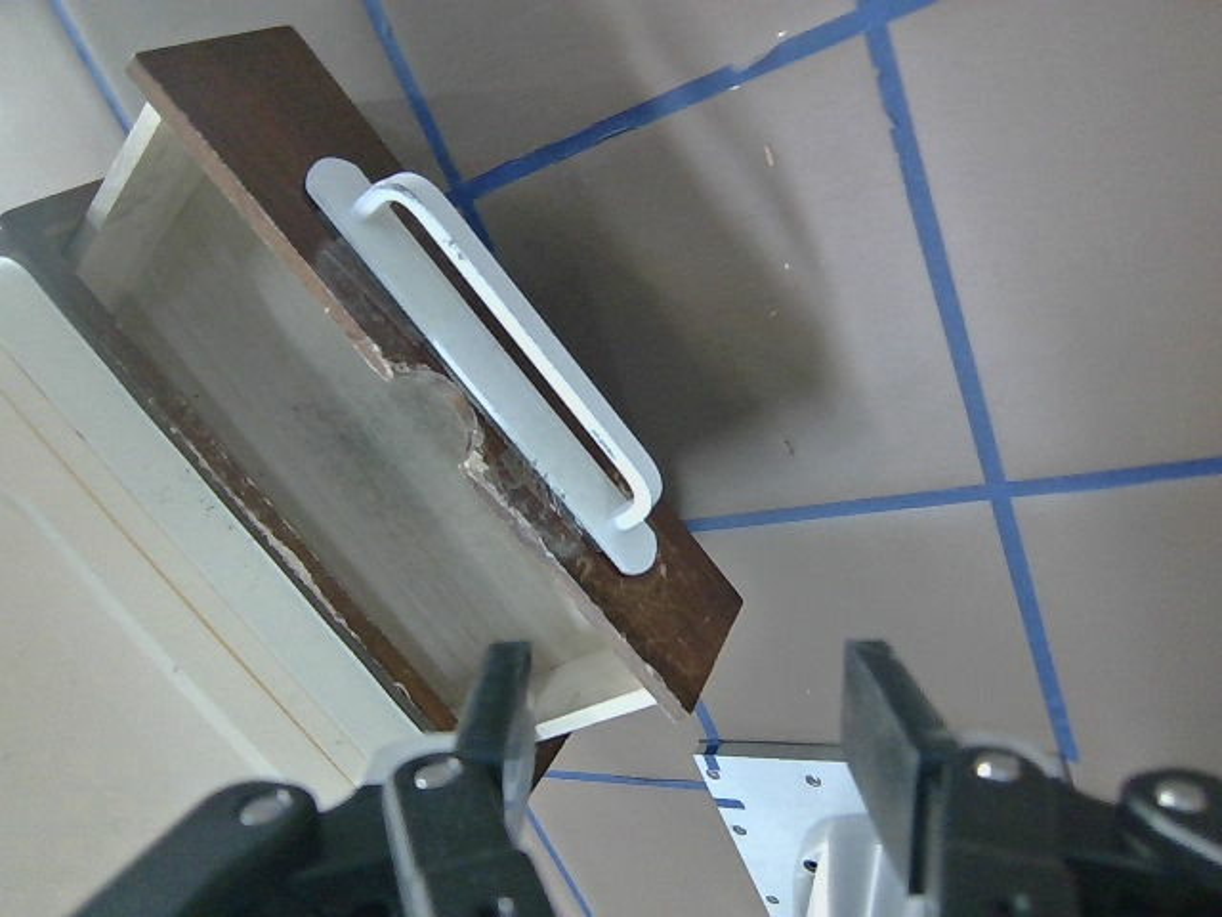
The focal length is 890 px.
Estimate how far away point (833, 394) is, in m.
0.463
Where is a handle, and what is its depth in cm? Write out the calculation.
Location: (354, 205)
Edge pixels: (353, 165), (656, 541)
Size in the image = sqrt((656 - 353)**2 + (541 - 165)**2) = 483 px
True size ~ 19.1 cm
Distance = focal length * true size / size in the image = 890 * 19.1 / 483 = 35.2 cm
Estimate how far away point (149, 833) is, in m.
0.351
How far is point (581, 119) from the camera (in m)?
0.442
